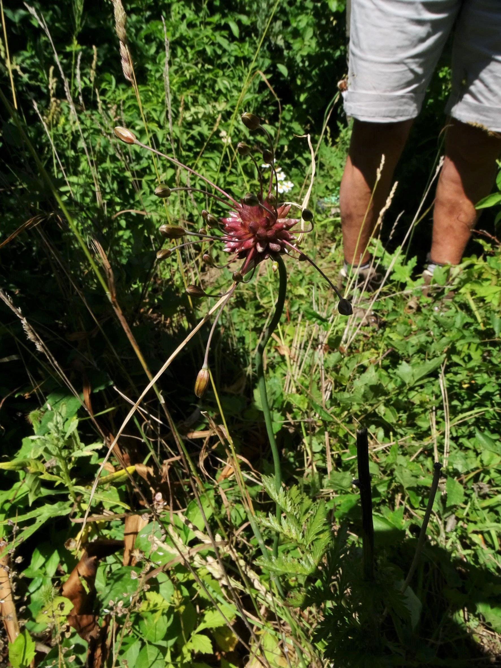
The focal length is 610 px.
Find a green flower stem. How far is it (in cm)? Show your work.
Location: (261, 383)
Opposite edges: (274, 554), (277, 258)
Size in the image = √((277 − 274)² + (554 − 258)²) = 296 px
Actual size ≈ 29.2 cm
Distance from the camera = focal length × actual size ÷ size in the image = 610 × 29.2 ÷ 296 = 60.2 cm
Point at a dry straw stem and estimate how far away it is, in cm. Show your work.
Location: (144, 394)
Opposite edges: (82, 530), (224, 296)
Size in the image = √((224 − 82)² + (530 − 296)²) = 274 px
Actual size ≈ 23.0 cm
Distance from the camera = focal length × actual size ÷ size in the image = 610 × 23.0 ÷ 274 = 51.2 cm
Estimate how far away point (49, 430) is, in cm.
83.5
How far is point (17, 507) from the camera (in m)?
0.852
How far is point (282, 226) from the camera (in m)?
0.539
